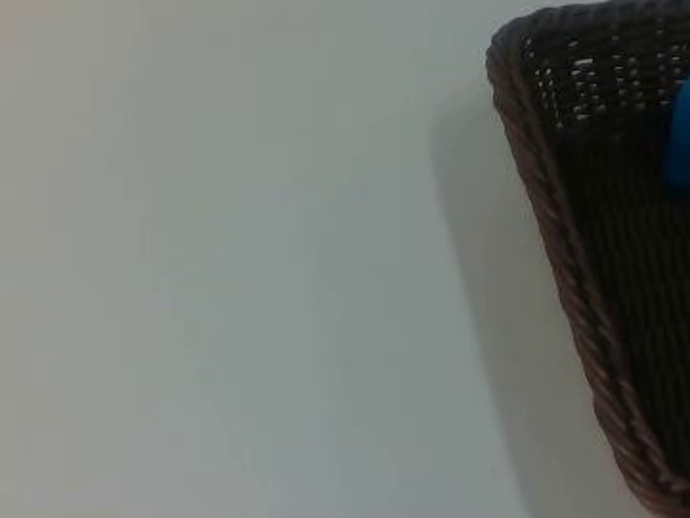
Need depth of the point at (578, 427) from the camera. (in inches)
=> 18.9 in
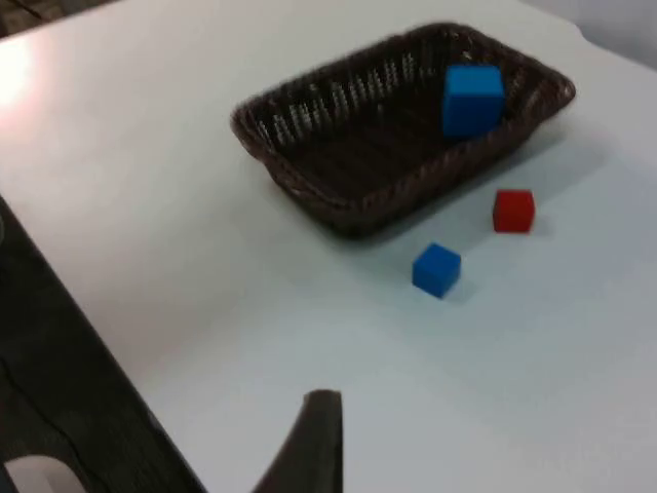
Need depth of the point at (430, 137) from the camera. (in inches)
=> 25.1 in
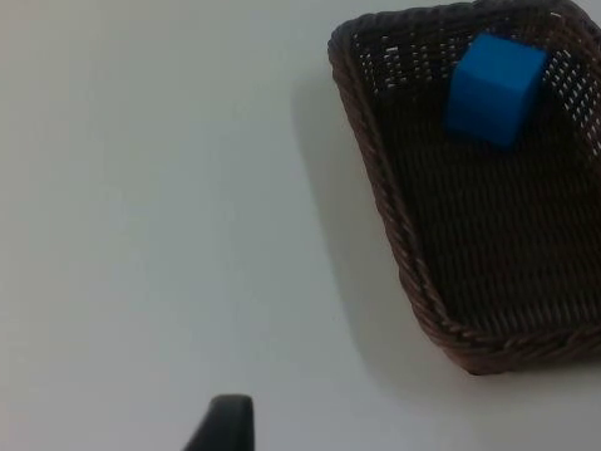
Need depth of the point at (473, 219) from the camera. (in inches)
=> 20.3 in
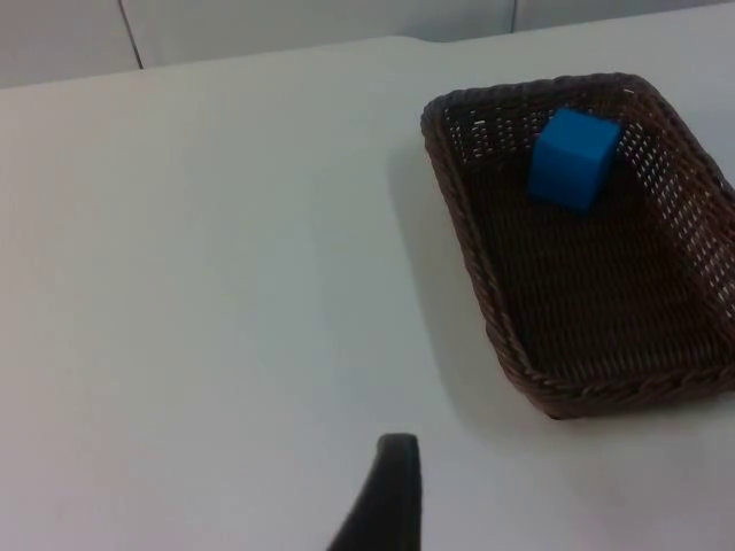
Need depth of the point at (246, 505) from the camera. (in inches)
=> 16.4 in
